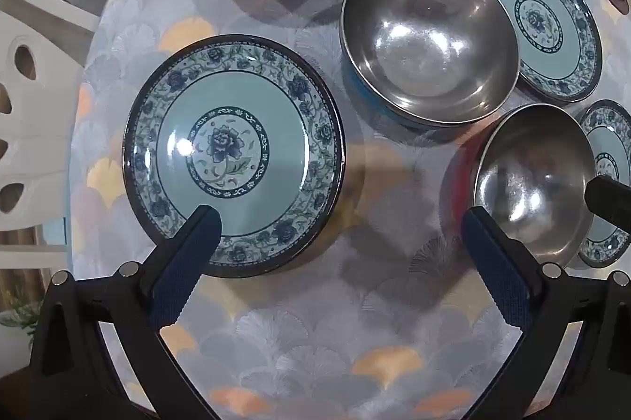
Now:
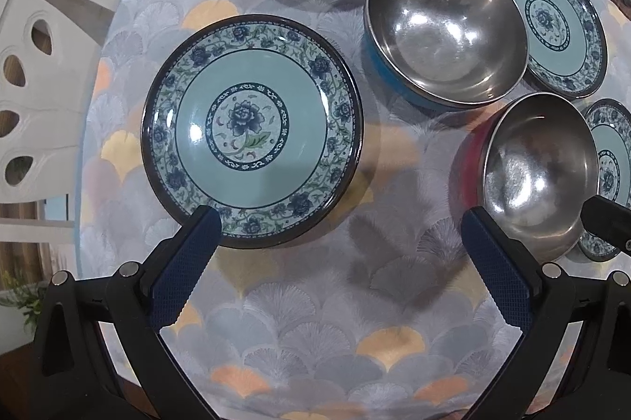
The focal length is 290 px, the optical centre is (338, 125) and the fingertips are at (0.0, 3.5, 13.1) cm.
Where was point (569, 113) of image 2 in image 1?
[565, 123]
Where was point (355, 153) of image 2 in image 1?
[337, 178]
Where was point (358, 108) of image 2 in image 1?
[339, 130]
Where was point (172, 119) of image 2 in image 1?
[153, 146]
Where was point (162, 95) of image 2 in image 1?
[141, 123]
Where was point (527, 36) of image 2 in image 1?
[518, 41]
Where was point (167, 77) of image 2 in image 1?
[145, 104]
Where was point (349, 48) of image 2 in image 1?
[328, 65]
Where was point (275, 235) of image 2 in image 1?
[261, 263]
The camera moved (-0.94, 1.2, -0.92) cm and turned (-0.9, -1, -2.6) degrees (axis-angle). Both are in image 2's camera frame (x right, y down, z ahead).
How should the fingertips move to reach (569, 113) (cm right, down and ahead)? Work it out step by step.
Same point in image 1: (565, 123)
Lens distortion: too large to triangulate
Depth ~ 17.7 cm
Right of the camera ~ 18.5 cm
Down from the camera ~ -1.0 cm
Offset = (right, down, depth) - fingertips = (18.5, -1.0, 17.7) - (0.0, 3.5, 13.1) = (18.5, -4.5, 4.6) cm
Between the fingers? no
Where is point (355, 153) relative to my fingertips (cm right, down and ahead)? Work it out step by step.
Same point in image 1: (337, 178)
Lens distortion: small
Without the rotation = (337, 178) rotated by (0.9, 1, 2.6) degrees = (340, 173)
Parallax in y = 173 - 153 = 20 px
Pixels from centre = 173 - 125 = 48 px
Depth = (focal length * move down - pixels from centre * move ahead) / parallax = (290 * 1.2 - 48 * (-0.92)) / 20 = (348 - (-44.16)) / 20 = 392.16 / 20 = 19.6 cm
Right of the camera = (x - centre x) * depth / focal length = (355 - 338) * 19.6 / 290 = 1.1 cm
Down from the camera = (y - centre y) * depth / focal length = (153 - 125) * 19.6 / 290 = 1.9 cm
Offset = (right, down, depth) - fingertips = (1.1, 1.9, 19.6) - (0.0, 3.5, 13.1) = (1.1, -1.6, 6.5) cm
Between the fingers? no
